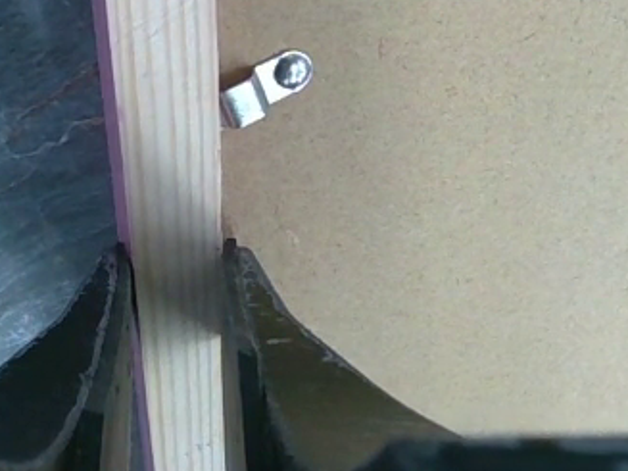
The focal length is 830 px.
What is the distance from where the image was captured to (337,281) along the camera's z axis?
0.174 metres

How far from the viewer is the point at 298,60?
0.461 ft

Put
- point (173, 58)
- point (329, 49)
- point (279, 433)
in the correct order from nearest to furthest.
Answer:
point (279, 433) < point (173, 58) < point (329, 49)

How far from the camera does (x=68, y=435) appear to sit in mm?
70

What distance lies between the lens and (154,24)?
116mm

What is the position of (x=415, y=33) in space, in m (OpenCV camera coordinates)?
(0.017, -0.035, 0.146)

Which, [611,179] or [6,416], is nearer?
[6,416]

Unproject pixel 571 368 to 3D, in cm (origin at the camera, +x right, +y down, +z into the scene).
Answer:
(6.1, 3.2, 21.6)

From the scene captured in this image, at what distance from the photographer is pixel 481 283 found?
18.8 centimetres

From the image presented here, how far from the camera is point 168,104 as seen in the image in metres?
0.123

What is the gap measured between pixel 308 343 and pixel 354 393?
0.61 inches

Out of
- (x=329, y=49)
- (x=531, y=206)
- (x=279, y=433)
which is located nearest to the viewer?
(x=279, y=433)

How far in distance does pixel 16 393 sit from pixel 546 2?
11.5 centimetres

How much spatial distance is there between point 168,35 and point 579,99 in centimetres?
8.7

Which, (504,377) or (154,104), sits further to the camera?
(504,377)

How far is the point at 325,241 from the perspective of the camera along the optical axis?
0.548ft

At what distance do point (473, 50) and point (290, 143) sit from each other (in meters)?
0.037

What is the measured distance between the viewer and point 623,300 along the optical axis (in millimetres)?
207

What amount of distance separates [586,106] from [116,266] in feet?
0.319

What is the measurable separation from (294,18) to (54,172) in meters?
0.049

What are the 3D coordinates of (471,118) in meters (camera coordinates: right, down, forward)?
(0.029, -0.022, 0.161)

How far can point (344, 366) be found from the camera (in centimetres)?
9.5
